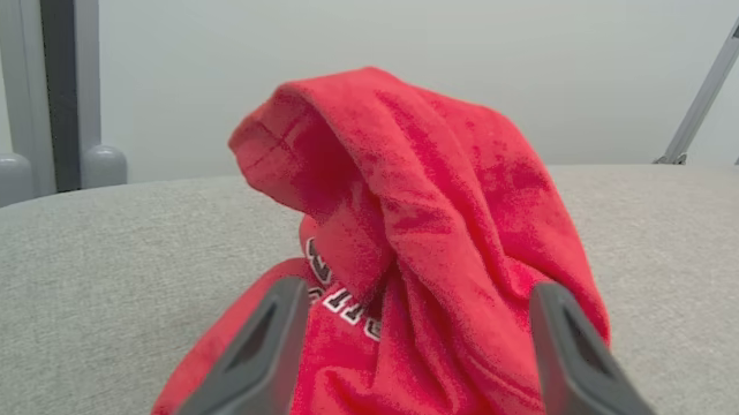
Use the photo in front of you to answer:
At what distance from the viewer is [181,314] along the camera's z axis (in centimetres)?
24.3

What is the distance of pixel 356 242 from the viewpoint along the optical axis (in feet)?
0.569

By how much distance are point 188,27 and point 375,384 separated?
52.3 centimetres

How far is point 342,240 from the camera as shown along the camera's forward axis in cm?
17.5

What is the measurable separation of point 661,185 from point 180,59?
0.484 metres

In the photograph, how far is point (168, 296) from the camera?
252 millimetres

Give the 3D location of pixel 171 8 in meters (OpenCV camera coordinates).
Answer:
(-0.185, -0.185, 0.568)

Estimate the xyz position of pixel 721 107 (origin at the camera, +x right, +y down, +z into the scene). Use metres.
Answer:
(0.759, -0.219, 1.171)

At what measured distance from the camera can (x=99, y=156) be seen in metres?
0.601

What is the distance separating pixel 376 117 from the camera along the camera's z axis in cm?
16.4

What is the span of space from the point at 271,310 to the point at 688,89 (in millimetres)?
1212

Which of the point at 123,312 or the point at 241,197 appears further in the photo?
the point at 241,197

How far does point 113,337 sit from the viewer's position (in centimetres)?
23.0

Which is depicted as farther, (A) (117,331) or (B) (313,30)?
(B) (313,30)

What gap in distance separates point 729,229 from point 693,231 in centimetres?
5.0

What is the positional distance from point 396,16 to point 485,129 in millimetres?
542

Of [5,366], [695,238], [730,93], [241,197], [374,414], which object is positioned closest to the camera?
[374,414]

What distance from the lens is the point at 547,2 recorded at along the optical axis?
2.584 ft

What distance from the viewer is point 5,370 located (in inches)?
8.46

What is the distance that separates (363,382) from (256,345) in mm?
63

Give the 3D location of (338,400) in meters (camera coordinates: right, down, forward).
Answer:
(-0.008, 0.049, 0.140)

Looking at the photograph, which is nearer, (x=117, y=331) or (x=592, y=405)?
(x=592, y=405)

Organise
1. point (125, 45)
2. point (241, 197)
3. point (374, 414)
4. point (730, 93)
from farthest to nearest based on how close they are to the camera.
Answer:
point (730, 93) > point (125, 45) > point (241, 197) > point (374, 414)
